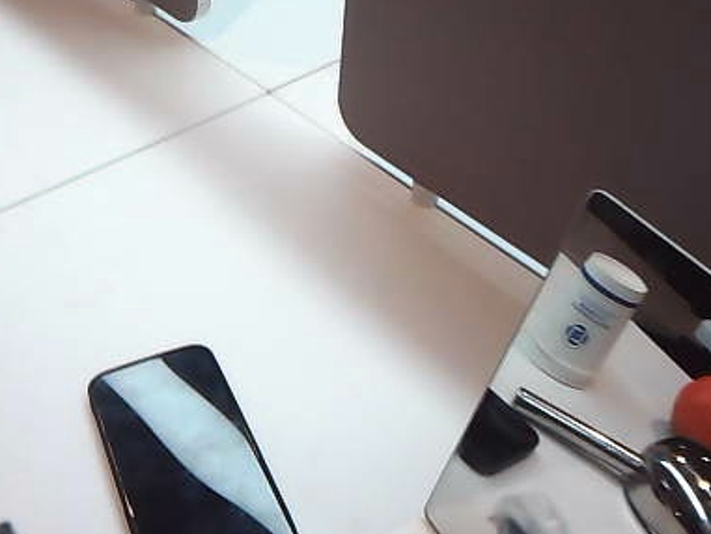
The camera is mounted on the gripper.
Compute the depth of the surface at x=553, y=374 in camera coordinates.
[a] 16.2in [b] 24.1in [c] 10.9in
[a]
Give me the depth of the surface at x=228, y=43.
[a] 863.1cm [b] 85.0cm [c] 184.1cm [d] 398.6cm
[b]
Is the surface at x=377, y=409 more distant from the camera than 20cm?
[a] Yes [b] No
[a]
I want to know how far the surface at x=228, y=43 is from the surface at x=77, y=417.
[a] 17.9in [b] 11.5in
[a]
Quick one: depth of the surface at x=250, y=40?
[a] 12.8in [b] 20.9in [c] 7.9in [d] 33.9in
[d]
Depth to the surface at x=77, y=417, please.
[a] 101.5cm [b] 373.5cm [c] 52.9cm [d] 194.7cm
[c]
